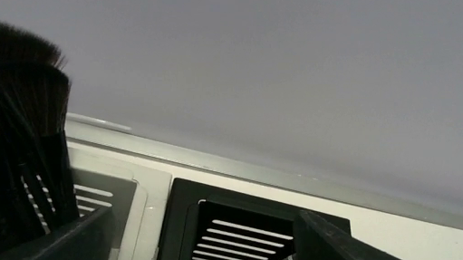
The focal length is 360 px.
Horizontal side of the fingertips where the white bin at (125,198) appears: left
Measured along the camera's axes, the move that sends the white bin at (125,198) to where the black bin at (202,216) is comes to 42 millimeters to the right, 10 millimeters down and 4 millimeters forward.
